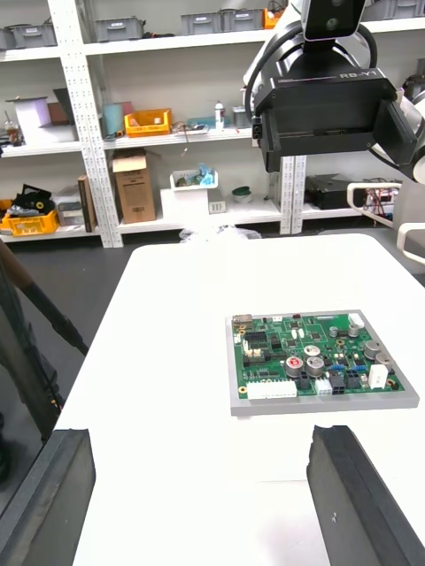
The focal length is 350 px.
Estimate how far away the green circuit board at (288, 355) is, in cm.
40.6
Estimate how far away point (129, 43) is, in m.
2.033
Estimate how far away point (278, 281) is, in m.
0.863
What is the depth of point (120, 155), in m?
2.538
